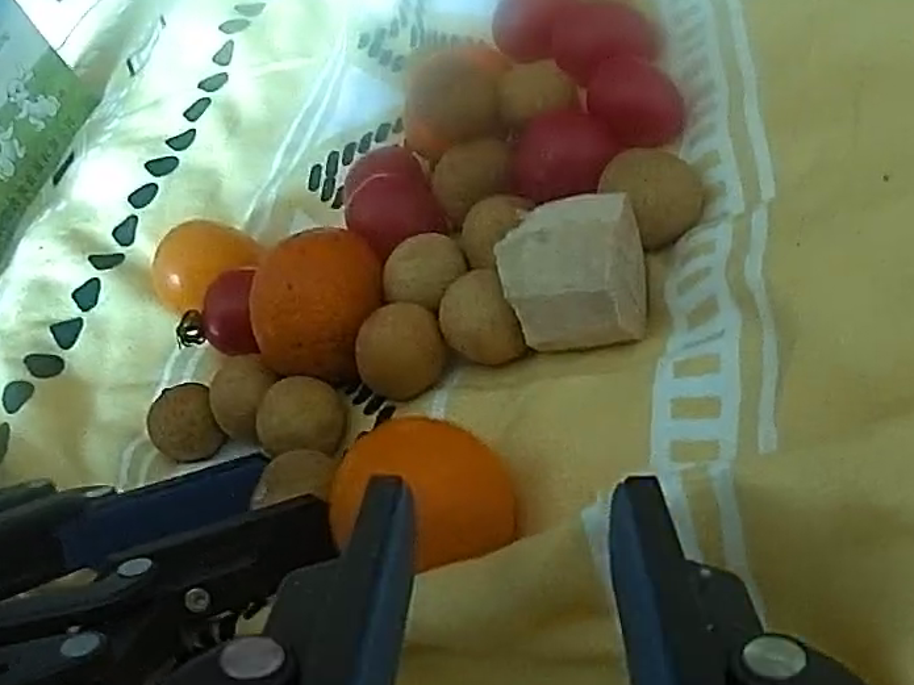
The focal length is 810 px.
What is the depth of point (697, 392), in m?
0.154
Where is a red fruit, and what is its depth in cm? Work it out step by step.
Location: (560, 155)
Opposite edges: (511, 164), (617, 142)
Span in the image = √((617 - 511)² + (164 - 142)²) = 108 px
Real span ≈ 2.8 cm
Depth = focal length × real span / span in the image = 810 × 2.8 / 108 = 21.0 cm
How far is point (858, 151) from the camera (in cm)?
16.3
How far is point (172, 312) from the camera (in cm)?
25.1
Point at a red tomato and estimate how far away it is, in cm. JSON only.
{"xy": [633, 96], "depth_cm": 20.3}
